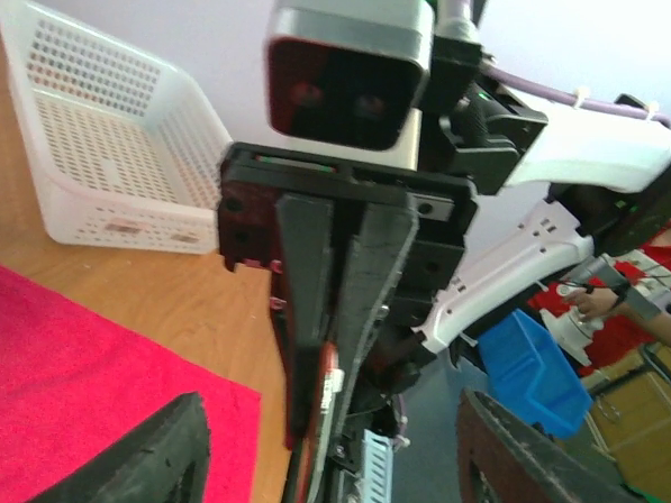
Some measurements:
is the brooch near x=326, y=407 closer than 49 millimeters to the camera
no
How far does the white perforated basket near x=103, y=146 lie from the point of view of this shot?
587 millimeters
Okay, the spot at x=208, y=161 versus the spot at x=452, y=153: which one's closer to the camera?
the spot at x=452, y=153
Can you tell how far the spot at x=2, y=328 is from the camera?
343 millimeters
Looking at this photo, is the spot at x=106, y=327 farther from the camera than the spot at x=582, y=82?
no
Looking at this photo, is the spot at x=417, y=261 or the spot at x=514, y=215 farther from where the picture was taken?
the spot at x=514, y=215
